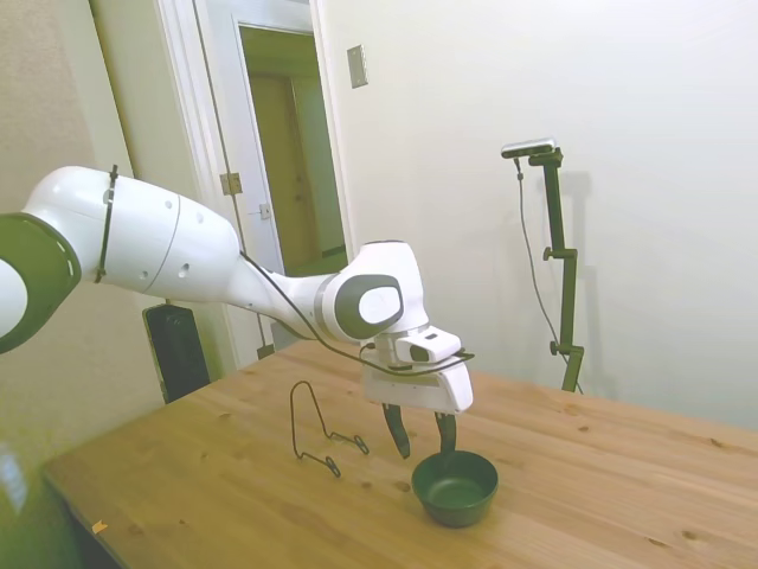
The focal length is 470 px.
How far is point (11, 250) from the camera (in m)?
0.341
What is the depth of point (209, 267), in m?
0.472
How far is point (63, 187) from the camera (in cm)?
40.8
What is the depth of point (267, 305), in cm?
64.7
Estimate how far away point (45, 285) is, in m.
0.359
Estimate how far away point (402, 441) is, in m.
0.756
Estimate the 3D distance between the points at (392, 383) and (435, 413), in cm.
8.1
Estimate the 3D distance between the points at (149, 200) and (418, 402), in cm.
45.2
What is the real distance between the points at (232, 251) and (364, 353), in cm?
35.0
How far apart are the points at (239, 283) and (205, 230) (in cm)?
14.6
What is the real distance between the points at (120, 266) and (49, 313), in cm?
7.8
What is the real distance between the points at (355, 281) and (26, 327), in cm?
34.8
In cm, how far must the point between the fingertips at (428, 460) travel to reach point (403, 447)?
4.5
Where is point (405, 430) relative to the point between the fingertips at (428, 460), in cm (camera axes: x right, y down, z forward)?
-3.4, -3.8, 2.7
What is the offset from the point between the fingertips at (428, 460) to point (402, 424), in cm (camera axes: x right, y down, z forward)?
-4.0, -4.9, 2.2
